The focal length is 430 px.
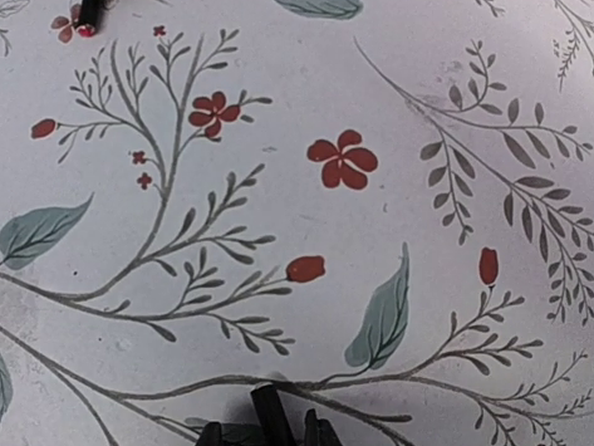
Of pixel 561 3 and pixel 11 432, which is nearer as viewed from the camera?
pixel 11 432

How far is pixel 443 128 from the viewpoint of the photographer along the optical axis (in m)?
0.11

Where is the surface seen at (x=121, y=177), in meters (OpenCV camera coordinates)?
(-0.045, -0.012, 0.104)

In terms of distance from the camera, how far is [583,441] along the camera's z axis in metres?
0.10

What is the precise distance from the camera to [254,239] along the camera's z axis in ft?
0.34

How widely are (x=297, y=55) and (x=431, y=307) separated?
76 mm

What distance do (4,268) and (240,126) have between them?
76 millimetres

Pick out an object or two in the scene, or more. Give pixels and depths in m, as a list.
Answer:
- earbud (265, 418): 0.093 m

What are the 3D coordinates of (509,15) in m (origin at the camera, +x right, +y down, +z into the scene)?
(0.072, -0.068, 0.120)

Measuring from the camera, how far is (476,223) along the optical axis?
108 millimetres

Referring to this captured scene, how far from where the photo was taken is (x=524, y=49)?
0.387 ft

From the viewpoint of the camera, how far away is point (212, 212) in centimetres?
10.4

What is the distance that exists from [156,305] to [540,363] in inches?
4.15

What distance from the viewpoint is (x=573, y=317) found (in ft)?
0.35

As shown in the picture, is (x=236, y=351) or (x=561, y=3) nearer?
(x=236, y=351)

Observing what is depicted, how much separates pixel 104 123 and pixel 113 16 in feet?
0.12

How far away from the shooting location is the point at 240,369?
0.10 metres
